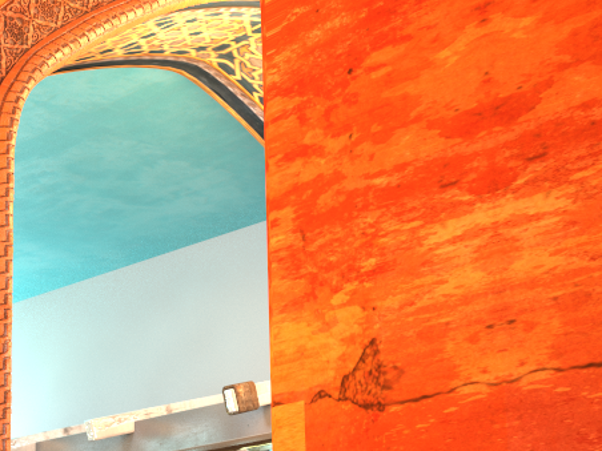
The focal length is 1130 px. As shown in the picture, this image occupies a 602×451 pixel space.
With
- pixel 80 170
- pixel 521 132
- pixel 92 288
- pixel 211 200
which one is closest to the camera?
pixel 521 132

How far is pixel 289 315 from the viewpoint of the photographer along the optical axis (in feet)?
7.53

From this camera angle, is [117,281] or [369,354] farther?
[117,281]

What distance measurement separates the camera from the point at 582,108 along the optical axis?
1.93 metres

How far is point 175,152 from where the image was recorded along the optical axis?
832cm

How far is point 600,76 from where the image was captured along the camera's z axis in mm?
1923

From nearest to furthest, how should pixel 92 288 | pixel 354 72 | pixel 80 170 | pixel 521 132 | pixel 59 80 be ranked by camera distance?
pixel 521 132
pixel 354 72
pixel 59 80
pixel 80 170
pixel 92 288

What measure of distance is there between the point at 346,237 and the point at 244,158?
20.5 ft

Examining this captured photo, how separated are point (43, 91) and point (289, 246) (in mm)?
5366

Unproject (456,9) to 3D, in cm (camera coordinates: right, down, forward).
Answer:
(28, -39, 218)

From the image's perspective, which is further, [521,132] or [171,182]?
[171,182]

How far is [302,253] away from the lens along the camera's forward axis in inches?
90.8

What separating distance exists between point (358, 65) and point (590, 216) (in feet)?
2.11

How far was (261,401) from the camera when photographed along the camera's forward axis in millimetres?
6997

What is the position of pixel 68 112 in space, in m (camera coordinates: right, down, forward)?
(-1.45, -0.68, 7.71)

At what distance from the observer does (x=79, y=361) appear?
36.1 feet

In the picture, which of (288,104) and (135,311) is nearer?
(288,104)

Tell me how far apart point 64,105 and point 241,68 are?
4.32 feet

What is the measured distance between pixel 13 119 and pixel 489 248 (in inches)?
115

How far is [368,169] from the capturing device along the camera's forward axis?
224 cm

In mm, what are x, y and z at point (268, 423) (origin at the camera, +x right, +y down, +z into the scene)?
(-197, 1225, 7068)

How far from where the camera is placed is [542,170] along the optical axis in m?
1.96

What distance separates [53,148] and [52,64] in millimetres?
3548
